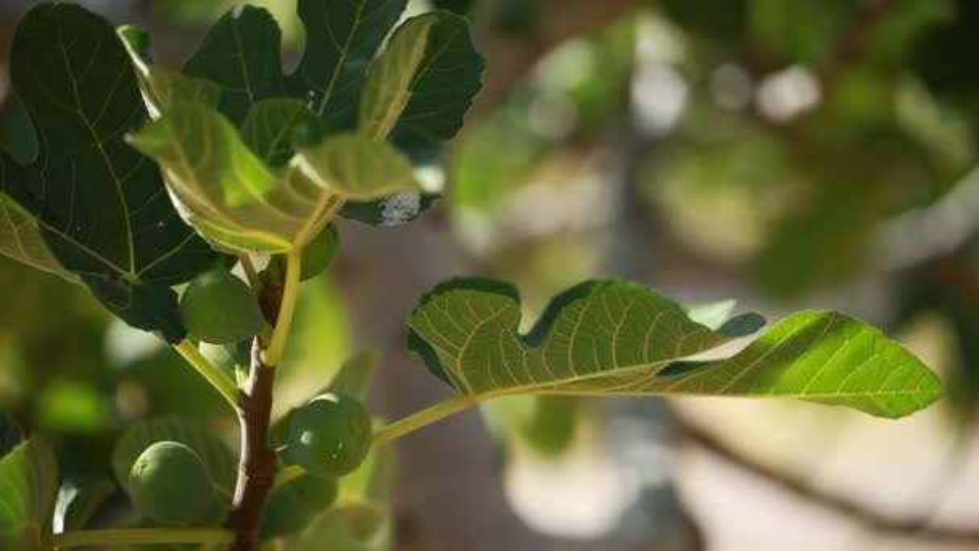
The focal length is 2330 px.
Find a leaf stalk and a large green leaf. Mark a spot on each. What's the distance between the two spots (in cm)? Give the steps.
Leaf stalk: pixel (210, 371), depth ≈ 76.1 cm
Large green leaf: pixel (651, 348), depth ≈ 74.5 cm
Offset in the image plane ≈ 14.3 cm
Depth offset = 76.1 - 74.5 = 1.6 cm
Distance = √(offset in the image plane² + depth offset²) = √(14.3² + 1.6²) = 14.4 cm
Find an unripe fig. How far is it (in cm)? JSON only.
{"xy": [329, 435], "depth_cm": 71.4}
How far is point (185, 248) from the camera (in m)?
0.768
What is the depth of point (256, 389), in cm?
74.3
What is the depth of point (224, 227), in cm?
70.7
